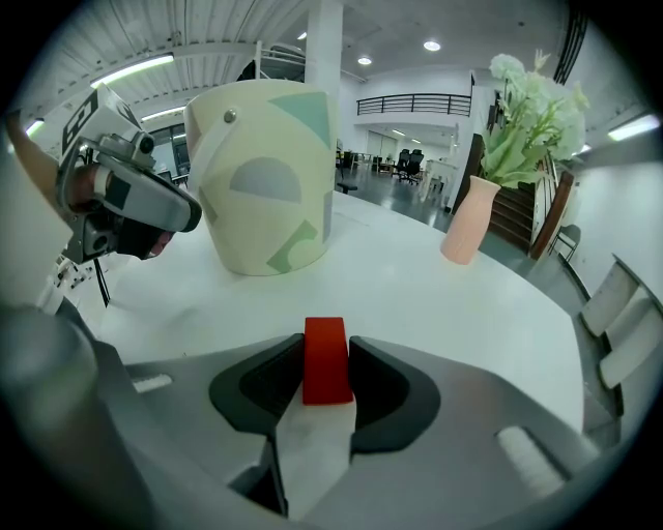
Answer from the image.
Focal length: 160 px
Query: The single red block at column 327, row 360: less than 4 cm from camera?
Result: No
Query: Need depth of the spot at column 251, row 265 from the camera. Answer in cm. Just the number.
Result: 16.3
Query: How far does the camera sit from the spot at column 313, row 404? Answer in cm. Just the number.
Result: 7.2
